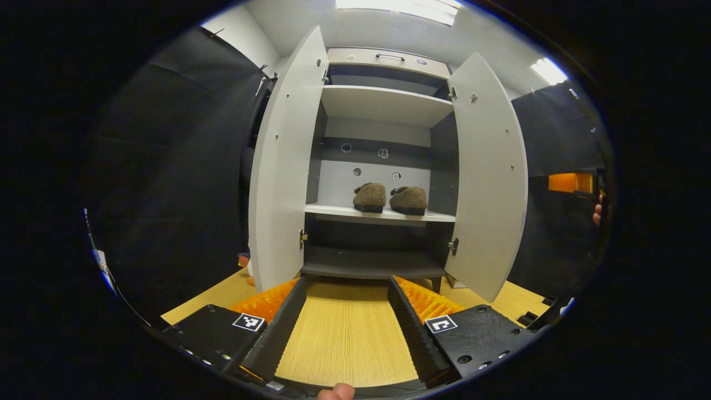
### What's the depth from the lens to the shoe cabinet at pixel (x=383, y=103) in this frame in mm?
The camera is 553 mm from the shoe cabinet at pixel (x=383, y=103).

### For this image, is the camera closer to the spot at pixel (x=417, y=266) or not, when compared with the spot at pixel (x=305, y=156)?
No

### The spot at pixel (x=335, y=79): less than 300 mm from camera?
No

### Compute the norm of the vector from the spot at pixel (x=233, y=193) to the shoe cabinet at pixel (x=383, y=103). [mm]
Just about 838 mm.

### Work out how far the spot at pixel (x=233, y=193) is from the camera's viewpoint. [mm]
It's 756 mm away.

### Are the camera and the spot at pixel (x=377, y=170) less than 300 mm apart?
No

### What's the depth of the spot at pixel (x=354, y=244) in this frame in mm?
Somewhere near 726 mm.

